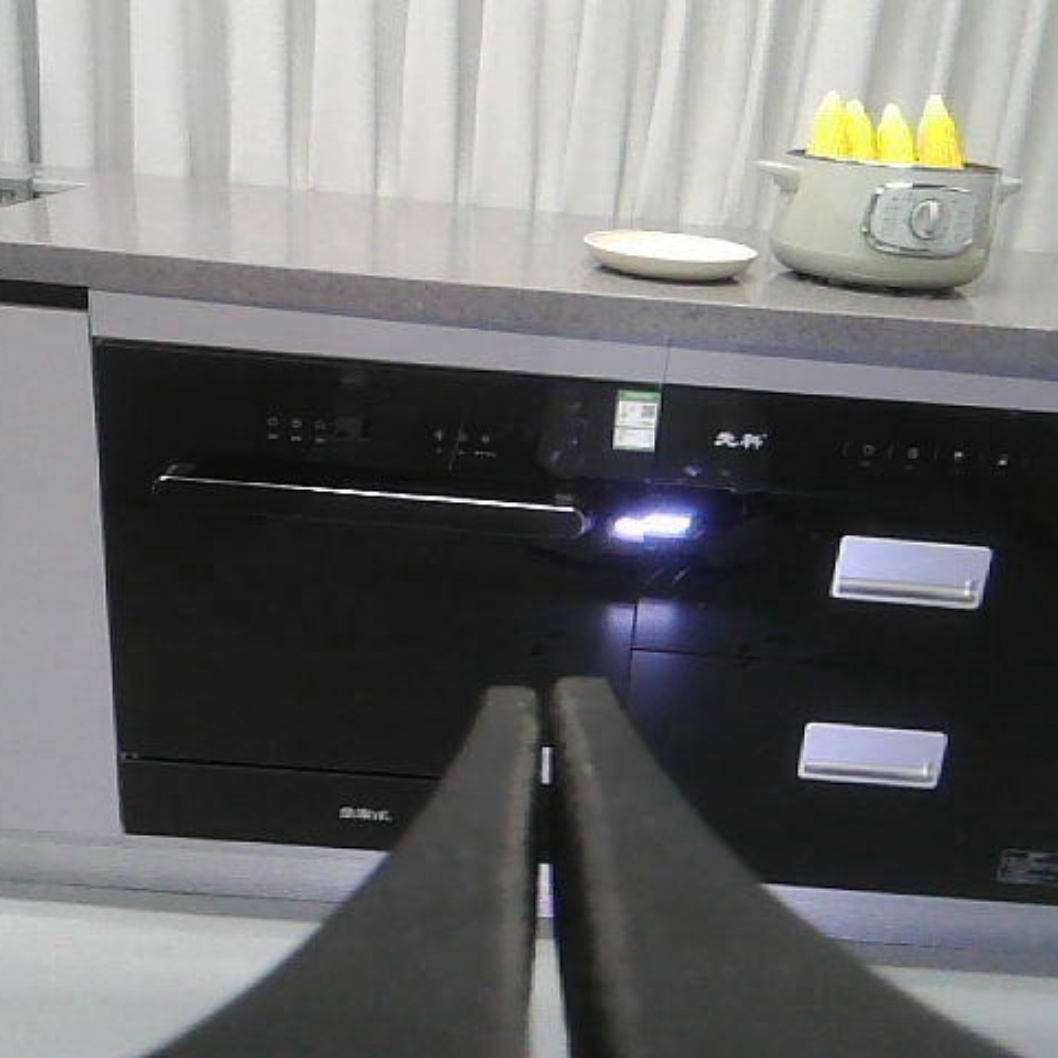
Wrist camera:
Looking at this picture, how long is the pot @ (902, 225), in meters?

0.229 m

